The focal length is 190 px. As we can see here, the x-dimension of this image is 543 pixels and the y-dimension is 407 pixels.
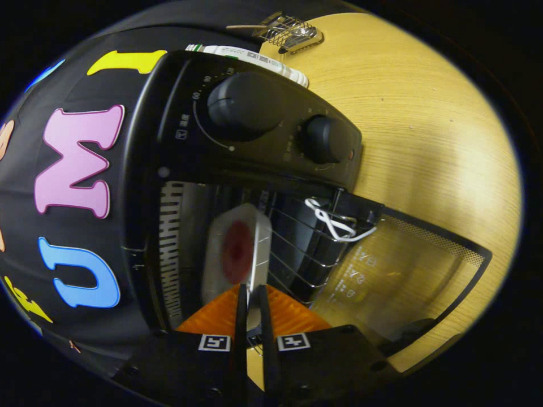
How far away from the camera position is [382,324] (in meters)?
0.126

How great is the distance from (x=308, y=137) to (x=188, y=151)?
7.1 cm

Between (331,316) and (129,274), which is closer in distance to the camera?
(129,274)

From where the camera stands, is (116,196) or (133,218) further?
(116,196)

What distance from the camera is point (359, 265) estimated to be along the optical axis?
0.169 metres

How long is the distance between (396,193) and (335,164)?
73 millimetres

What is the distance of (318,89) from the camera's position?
219 millimetres

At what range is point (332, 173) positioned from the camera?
0.445 ft

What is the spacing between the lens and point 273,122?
3.02 inches

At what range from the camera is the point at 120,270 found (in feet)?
1.298

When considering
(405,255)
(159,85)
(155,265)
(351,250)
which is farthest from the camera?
(351,250)

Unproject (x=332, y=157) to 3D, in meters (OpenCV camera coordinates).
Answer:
(0.039, -0.033, 0.111)

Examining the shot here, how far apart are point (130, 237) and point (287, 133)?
103mm

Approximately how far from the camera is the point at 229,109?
0.066 m

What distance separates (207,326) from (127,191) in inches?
3.37

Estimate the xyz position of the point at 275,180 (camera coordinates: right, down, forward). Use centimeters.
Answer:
(0.3, -1.6, 11.0)

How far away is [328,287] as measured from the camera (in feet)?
0.637
